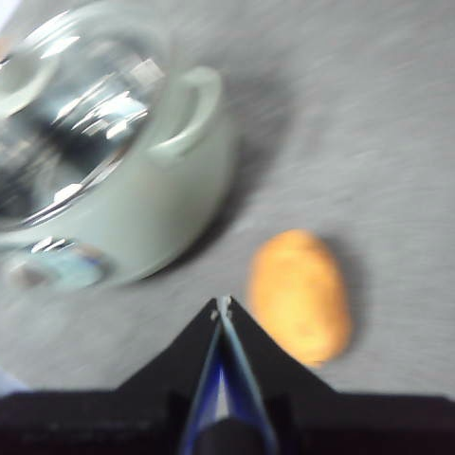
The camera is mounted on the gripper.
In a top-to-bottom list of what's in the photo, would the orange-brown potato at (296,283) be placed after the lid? yes
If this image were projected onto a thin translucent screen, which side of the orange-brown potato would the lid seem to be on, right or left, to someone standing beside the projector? left
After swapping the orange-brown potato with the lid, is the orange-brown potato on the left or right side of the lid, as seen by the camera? left
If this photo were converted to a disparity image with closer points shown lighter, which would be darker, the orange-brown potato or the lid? the lid
